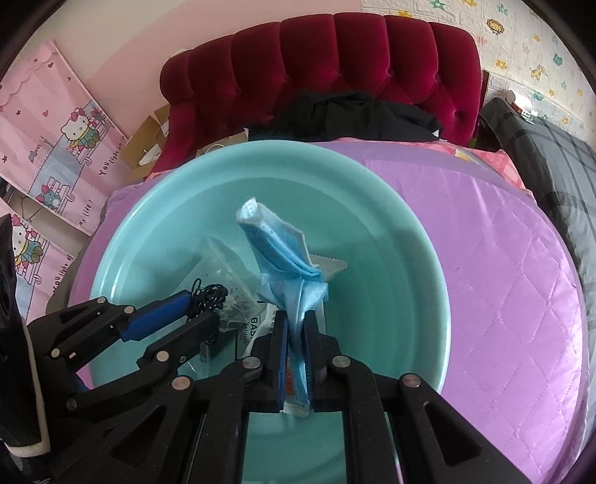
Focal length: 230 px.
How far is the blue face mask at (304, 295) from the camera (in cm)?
12.5
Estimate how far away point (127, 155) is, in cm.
79.2
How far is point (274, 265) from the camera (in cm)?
12.0
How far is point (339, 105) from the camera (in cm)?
50.8
